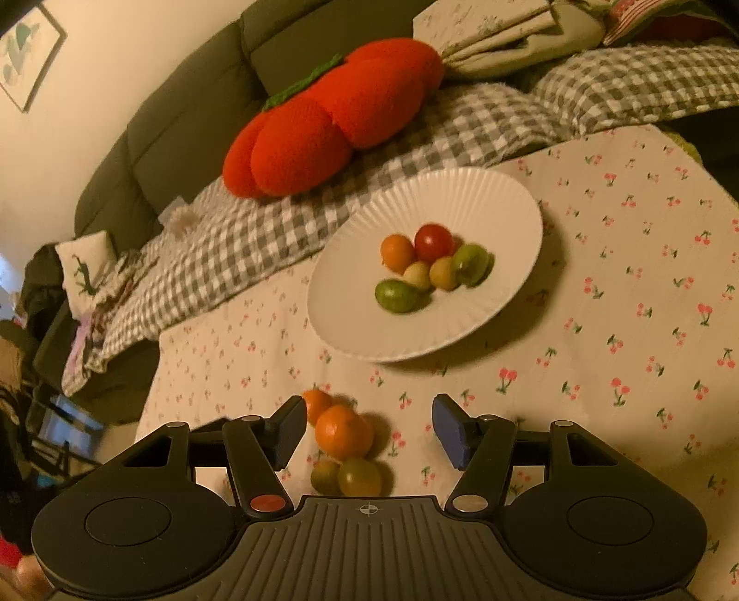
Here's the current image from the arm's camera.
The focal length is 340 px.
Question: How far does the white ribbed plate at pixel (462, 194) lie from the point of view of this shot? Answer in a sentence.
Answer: The depth is 0.304 metres.

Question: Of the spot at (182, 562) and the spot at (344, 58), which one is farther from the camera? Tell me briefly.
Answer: The spot at (344, 58), I'd say.

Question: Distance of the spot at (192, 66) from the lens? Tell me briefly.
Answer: Estimated at 0.719 metres.

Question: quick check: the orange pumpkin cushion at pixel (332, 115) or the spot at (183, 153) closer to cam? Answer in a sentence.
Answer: The closer one is the orange pumpkin cushion at pixel (332, 115).

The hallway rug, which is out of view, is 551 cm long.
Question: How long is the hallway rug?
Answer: 551 cm

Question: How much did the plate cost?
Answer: I can't tell its price from the photo.

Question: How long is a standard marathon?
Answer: About 42.2 km

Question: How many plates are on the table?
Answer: One

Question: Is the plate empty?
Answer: No, it isn't.

